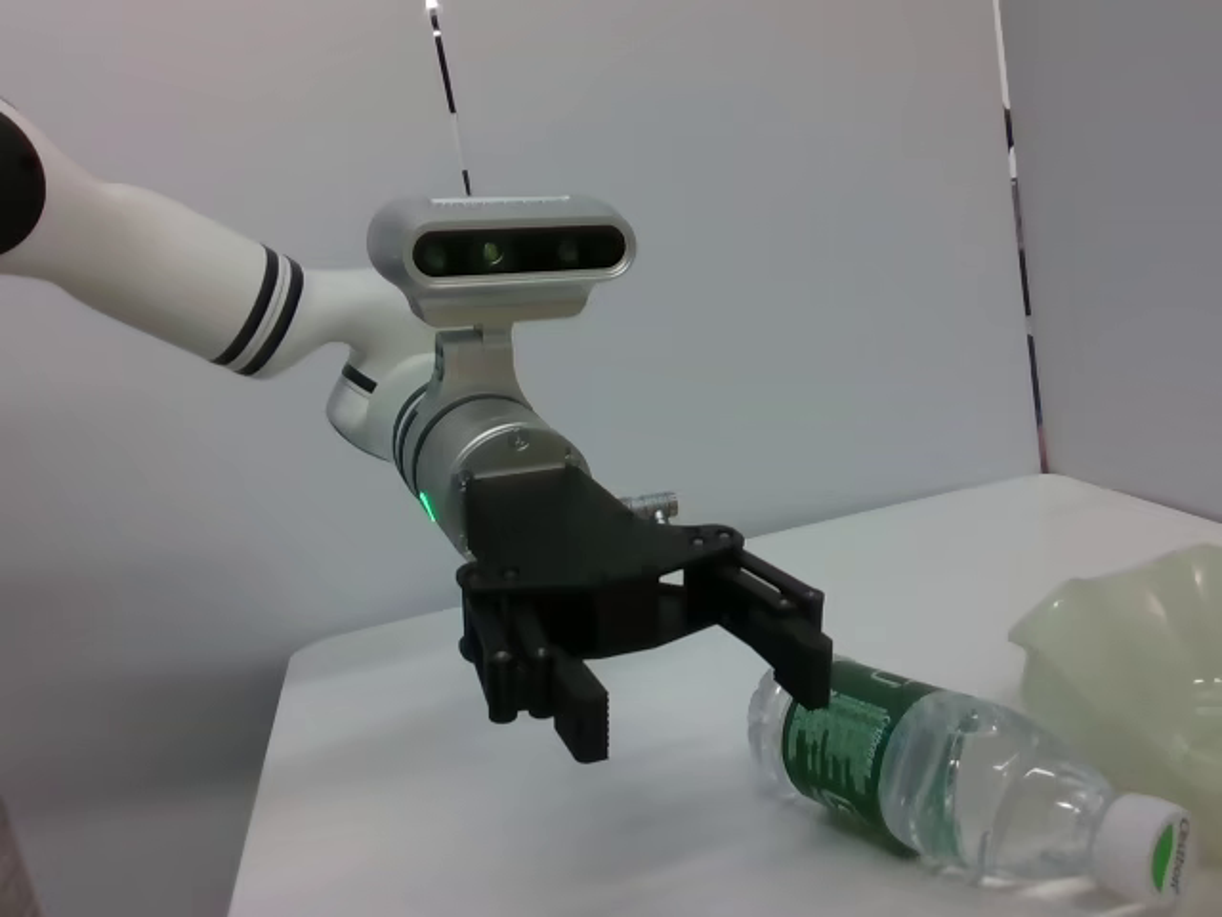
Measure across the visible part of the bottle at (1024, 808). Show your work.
Real size ~ 18.2 cm
Edge pixels: (754, 693), (1184, 877)
Apparent size = sqrt((1184 - 754)**2 + (877 - 693)**2) = 468 px
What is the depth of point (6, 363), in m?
0.778
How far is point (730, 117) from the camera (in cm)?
84.6
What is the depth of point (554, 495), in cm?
38.0
